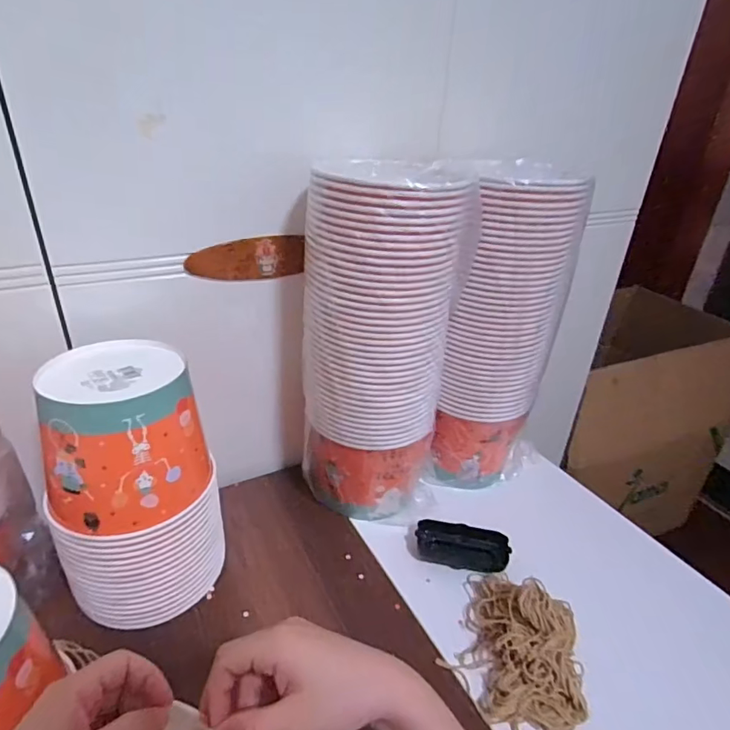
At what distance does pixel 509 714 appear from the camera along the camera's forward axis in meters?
0.441

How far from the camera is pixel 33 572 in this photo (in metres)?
0.510

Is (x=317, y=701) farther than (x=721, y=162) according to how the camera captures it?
No

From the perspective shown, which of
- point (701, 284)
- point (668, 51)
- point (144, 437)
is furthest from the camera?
point (701, 284)

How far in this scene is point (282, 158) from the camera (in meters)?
0.637

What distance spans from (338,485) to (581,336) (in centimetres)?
65.3

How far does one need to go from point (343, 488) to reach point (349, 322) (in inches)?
9.44

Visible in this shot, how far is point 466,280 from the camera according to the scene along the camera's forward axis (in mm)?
536

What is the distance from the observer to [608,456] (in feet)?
4.663

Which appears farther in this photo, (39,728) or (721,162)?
(721,162)

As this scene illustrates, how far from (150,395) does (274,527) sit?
28.7 centimetres

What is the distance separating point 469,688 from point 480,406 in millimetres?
301

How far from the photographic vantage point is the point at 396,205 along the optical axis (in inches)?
17.12

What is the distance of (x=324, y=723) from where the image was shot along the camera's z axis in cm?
28.1

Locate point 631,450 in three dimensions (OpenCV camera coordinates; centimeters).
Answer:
(75.0, 23.9, 139.1)

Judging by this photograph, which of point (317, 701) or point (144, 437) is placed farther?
point (144, 437)

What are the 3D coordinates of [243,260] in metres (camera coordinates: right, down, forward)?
(-0.143, -0.123, 0.564)

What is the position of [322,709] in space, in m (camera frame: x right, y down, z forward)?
(-0.025, 0.199, 0.284)

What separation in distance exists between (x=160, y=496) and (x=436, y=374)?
0.319 m

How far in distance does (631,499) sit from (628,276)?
73.5 centimetres

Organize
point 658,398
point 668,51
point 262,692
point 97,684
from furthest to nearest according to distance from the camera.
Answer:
point 658,398
point 668,51
point 262,692
point 97,684

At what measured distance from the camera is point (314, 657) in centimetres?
29.4

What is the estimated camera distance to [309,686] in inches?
11.28
